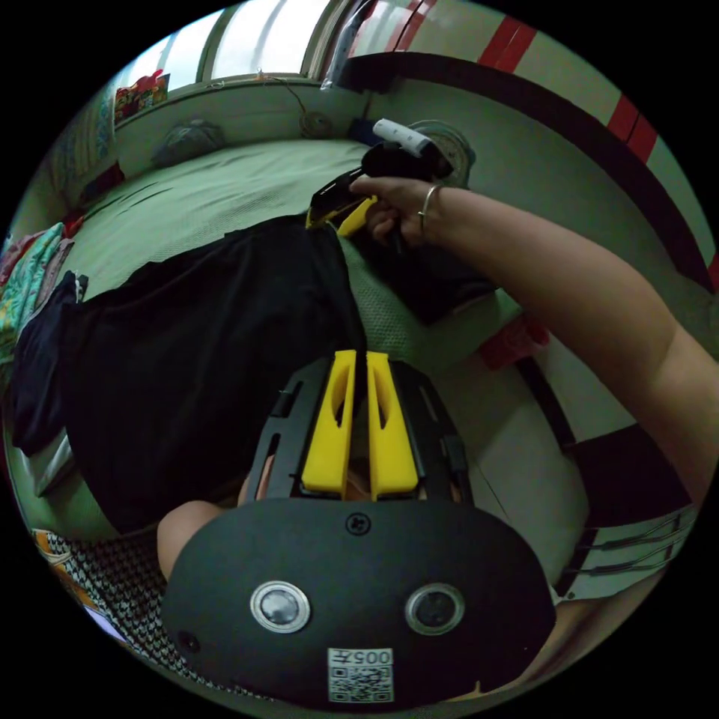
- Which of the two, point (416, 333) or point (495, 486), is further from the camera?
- Point (495, 486)
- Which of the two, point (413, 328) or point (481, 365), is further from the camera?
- Point (481, 365)
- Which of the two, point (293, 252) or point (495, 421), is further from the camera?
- Point (495, 421)
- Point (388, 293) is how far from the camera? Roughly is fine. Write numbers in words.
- Fourteen inches
